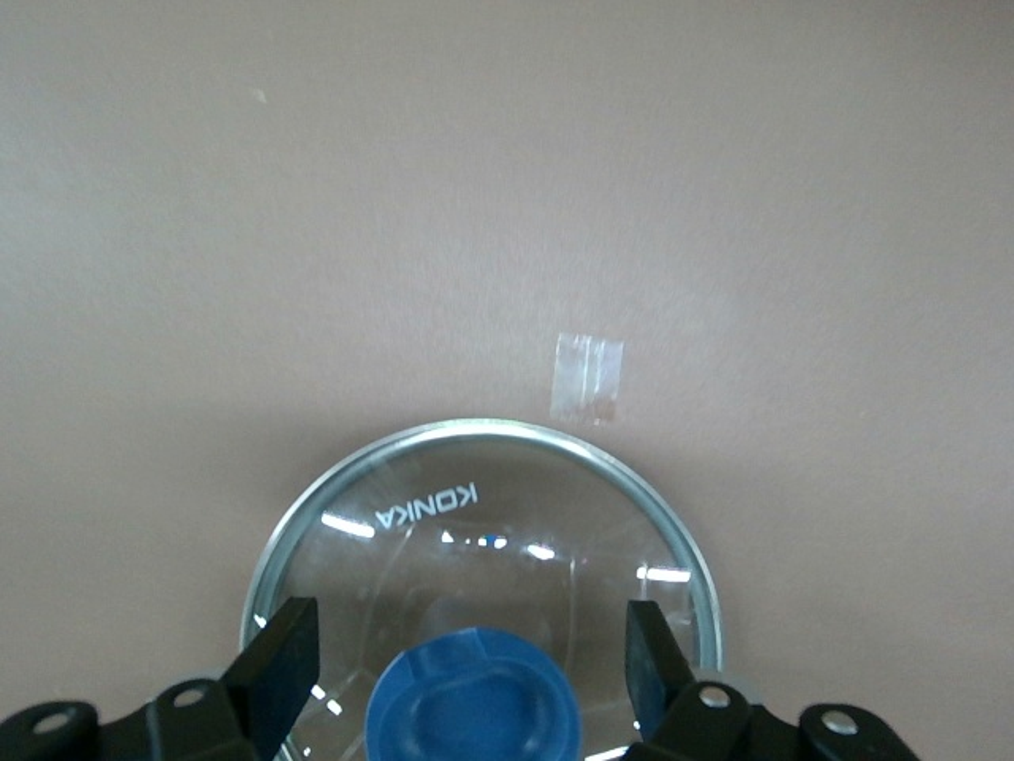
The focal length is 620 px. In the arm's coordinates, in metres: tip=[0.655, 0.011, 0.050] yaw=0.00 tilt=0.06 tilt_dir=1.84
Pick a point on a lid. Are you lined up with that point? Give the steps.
Lid: at (474, 516)
Where the gripper would land: (486, 554)
Gap right in the image ~ -0.004 m
Gap up in the image ~ 0.014 m
Image right, in the arm's axes = (cos(yaw), sin(yaw)) = (cos(0.00), sin(0.00)) = (1.000, 0.000)
Image up, in the arm's axes = (-sin(yaw), cos(yaw)) = (0.000, 1.000)
Move = gap right * image right + gap up * image up = -0.004 * (1.000, 0.000) + 0.014 * (0.000, 1.000) = (-0.004, 0.014) m
New position = tip + move = (0.655, 0.011) + (-0.004, 0.014) = (0.651, 0.025) m
Distance to move = sqrt((-0.004)**2 + 0.014**2) = 0.015 m
Lined up (within 0.02 m)? 0.015 < 0.02, so yes
